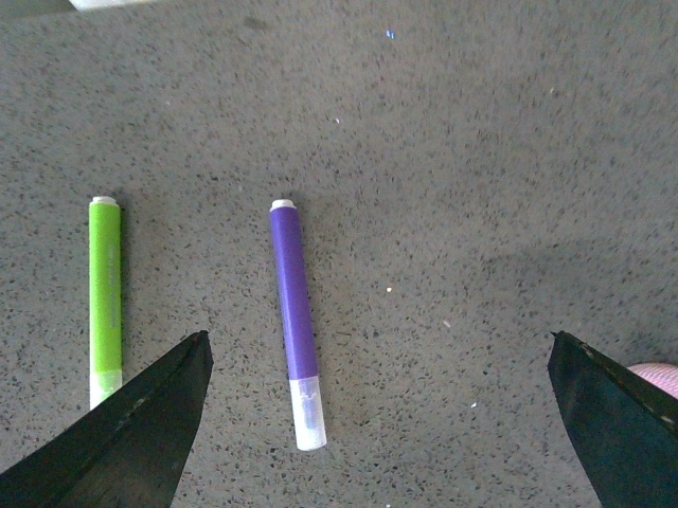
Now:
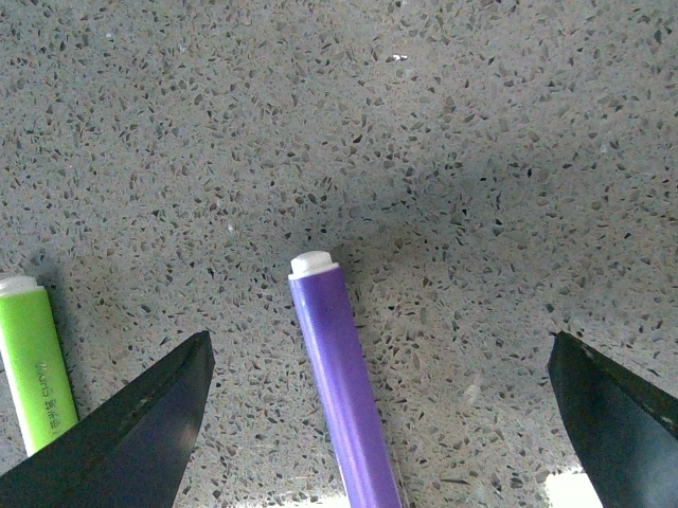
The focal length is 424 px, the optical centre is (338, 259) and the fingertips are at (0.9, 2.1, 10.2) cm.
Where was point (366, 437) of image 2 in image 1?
[296, 310]
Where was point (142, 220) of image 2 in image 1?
[190, 178]
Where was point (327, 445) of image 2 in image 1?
[275, 310]
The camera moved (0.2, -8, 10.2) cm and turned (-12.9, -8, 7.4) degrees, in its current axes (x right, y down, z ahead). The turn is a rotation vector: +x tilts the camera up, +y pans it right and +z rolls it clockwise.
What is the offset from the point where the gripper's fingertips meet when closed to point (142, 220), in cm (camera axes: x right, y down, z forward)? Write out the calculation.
Match in image 1: (190, 178)
Lens distortion: small
Corrected for the turn = (190, 178) rotated by (12.9, 8, -7.4) degrees = (231, 96)
Disparity in y = 96 − 220 = -124 px
Pixels from centre = 96 − 259 = -163 px
Depth = (focal length × move down − pixels from centre × move ahead) ÷ disparity = (424 × (-8) − (-163) × 10.2) ÷ (-124) = (-3392 − (-1662.6)) ÷ (-124) = -1729.4 ÷ (-124) = 13.9 cm
Right of the camera = (x − centre x) × depth ÷ focal length = (142 − 338) × 13.9 ÷ 424 = -6.4 cm
Down from the camera = (y − centre y) × depth ÷ focal length = (220 − 259) × 13.9 ÷ 424 = -1.3 cm
From the fingertips = (right, down, depth) − fingertips = (-6.4, -1.3, 13.9) − (0.9, 2.1, 10.2) = (-7.3, -3.4, 3.7) cm
Between the fingers? no
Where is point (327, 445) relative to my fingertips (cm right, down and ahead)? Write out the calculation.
Match in image 1: (275, 310)
Lens distortion: small
Corrected for the turn = (275, 310) rotated by (12.9, 8, -7.4) degrees = (336, 218)
Disparity in y = 218 − 445 = -227 px
Pixels from centre = 218 − 259 = -41 px
Depth = (focal length × move down − pixels from centre × move ahead) ÷ disparity = (424 × (-8) − (-41) × 10.2) ÷ (-227) = (-3392 − (-418.2)) ÷ (-227) = -2973.8 ÷ (-227) = 13.1 cm
Right of the camera = (x − centre x) × depth ÷ focal length = (327 − 338) × 13.1 ÷ 424 = -0.3 cm
Down from the camera = (y − centre y) × depth ÷ focal length = (445 − 259) × 13.1 ÷ 424 = 5.7 cm
From the fingertips = (right, down, depth) − fingertips = (-0.3, 5.7, 13.1) − (0.9, 2.1, 10.2) = (-1.2, 3.6, 2.9) cm
Between the fingers? no
